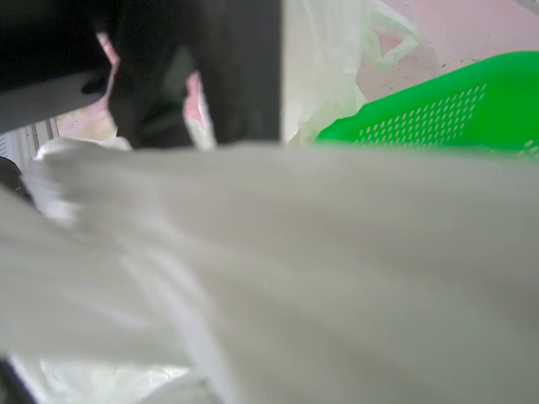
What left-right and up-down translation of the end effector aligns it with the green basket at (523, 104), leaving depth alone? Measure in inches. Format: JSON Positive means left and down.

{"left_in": -11.6, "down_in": -2.1}

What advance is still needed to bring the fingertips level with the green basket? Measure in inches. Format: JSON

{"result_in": 8.9}

